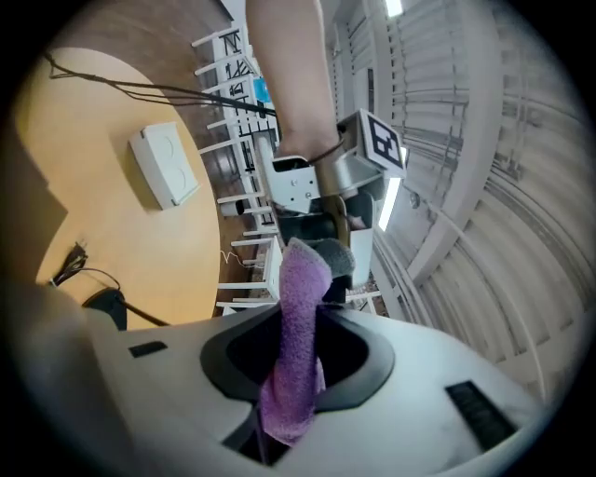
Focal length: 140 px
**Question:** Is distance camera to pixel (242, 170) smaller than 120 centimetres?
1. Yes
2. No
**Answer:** 2

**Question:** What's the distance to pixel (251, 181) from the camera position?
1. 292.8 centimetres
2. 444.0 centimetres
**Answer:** 1

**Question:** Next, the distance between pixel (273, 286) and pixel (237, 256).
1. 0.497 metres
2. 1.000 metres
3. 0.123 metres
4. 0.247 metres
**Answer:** 2

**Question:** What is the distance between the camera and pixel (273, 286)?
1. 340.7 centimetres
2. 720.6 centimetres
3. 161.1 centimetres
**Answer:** 3

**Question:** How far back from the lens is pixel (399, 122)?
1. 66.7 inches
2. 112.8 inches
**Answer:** 1

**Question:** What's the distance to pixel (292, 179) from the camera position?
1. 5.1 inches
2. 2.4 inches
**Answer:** 1

